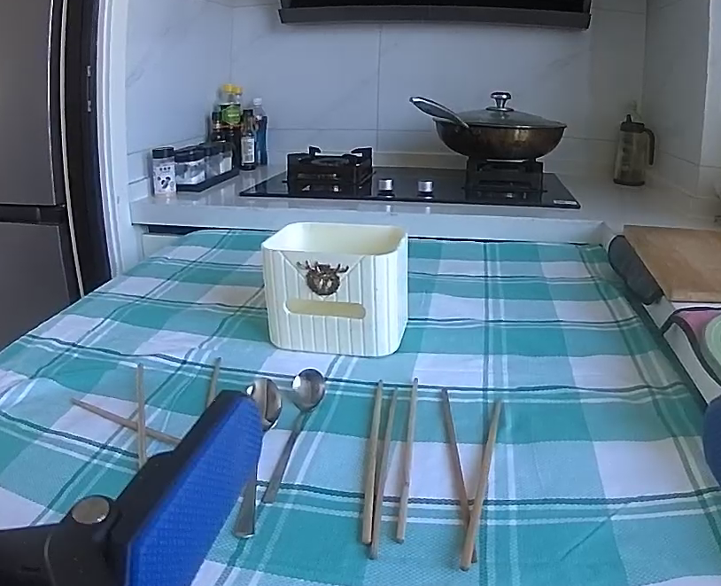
The distance between the lens and the surface at (118, 209) is 114.4 centimeters.
From the lens, the surface at (88, 72) is about 101.3 centimeters away.
In the real scene, the surface at (519, 143) and the surface at (662, 106) are separated by 43.8 centimeters, point to point.
The image puts the surface at (424, 167) at a depth of 157.0 centimeters.
The range from the camera to the surface at (259, 181) is 138.3 centimeters.
Comparing how far the surface at (519, 143) and the surface at (459, 307) are from the camera, the farther is the surface at (519, 143).
From the look of it, the surface at (662, 106) is 117.8 centimeters from the camera.
